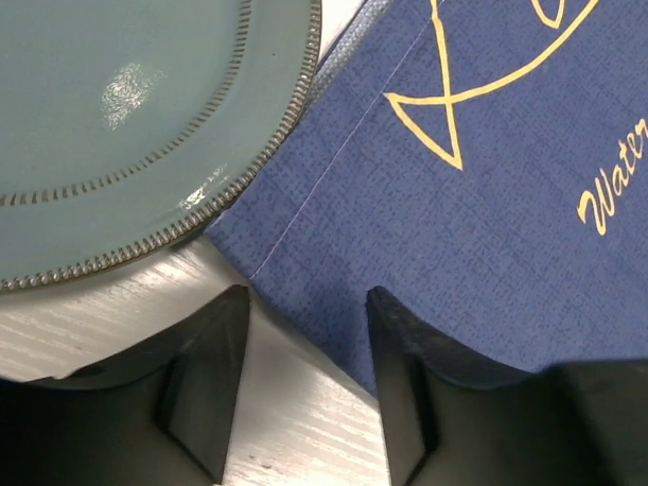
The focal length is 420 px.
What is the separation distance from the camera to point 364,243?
17.4cm

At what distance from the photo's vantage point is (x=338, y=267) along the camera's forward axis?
0.551 feet

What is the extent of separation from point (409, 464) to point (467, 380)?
0.032 meters

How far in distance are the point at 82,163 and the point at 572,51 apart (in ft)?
0.827

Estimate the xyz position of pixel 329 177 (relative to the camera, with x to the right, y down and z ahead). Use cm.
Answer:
(0.2, -2.7, 17.3)

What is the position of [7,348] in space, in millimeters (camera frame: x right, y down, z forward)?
(-100, 33, 130)

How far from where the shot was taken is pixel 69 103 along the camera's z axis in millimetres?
146

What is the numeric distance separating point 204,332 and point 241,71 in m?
0.106

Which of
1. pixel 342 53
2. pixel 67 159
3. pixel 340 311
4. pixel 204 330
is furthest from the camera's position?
pixel 342 53

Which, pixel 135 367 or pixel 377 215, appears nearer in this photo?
pixel 135 367

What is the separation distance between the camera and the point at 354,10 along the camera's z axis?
0.196 metres

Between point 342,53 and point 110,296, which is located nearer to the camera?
point 110,296

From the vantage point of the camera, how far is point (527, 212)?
20.8 centimetres

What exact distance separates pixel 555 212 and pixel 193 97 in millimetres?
183

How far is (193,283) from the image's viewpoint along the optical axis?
0.502 ft

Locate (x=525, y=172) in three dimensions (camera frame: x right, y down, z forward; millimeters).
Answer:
(102, -36, 210)

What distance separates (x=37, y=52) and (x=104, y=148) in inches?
1.61

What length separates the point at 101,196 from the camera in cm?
13.5

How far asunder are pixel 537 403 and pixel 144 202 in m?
0.130

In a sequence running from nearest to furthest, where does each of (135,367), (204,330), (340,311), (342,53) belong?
1. (135,367)
2. (204,330)
3. (340,311)
4. (342,53)

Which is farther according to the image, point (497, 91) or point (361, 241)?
point (497, 91)

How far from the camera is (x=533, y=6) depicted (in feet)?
0.751

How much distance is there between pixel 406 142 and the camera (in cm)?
18.7
